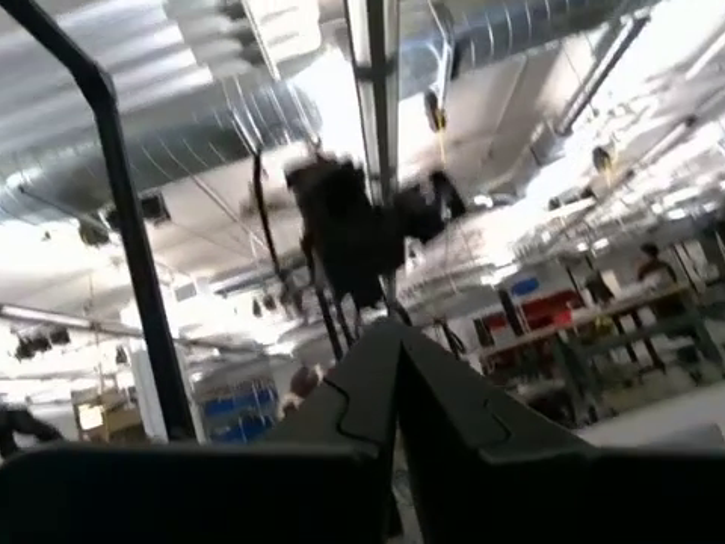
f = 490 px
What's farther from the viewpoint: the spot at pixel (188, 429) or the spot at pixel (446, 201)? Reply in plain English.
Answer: Of the spot at pixel (188, 429) and the spot at pixel (446, 201), the more distant from the viewpoint is the spot at pixel (188, 429).
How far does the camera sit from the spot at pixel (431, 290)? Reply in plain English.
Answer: From the viewpoint of this photo, the spot at pixel (431, 290) is 5.046 metres away.
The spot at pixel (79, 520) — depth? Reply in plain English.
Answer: The camera's distance to the spot at pixel (79, 520) comes out to 0.037 metres.
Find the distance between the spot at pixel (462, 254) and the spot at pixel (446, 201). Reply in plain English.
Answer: The direct distance between the spot at pixel (462, 254) and the spot at pixel (446, 201) works out to 4.816 metres.
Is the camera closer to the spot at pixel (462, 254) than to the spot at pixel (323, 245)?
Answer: No
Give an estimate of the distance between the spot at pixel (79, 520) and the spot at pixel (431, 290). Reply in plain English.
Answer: The direct distance between the spot at pixel (79, 520) and the spot at pixel (431, 290) works out to 5.063 metres.
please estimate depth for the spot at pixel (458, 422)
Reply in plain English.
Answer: The camera's distance to the spot at pixel (458, 422) comes out to 0.064 metres.
